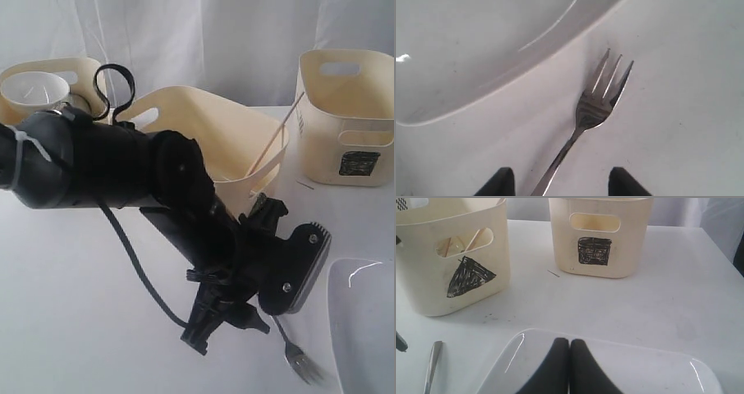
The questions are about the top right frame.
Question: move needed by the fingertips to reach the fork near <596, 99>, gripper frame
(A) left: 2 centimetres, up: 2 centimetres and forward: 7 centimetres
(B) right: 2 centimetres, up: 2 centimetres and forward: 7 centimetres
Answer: (B)

